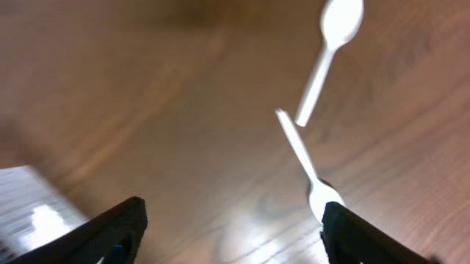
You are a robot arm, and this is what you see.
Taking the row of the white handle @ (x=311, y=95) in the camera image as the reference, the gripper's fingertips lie below it.
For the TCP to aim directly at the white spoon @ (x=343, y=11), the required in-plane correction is 13.4 cm right and 8.4 cm up.
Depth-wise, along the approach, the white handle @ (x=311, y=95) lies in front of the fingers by 22.2 cm.
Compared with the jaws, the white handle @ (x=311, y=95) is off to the right.
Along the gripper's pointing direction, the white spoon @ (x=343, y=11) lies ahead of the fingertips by 25.4 cm.
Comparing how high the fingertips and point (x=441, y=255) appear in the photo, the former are higher.
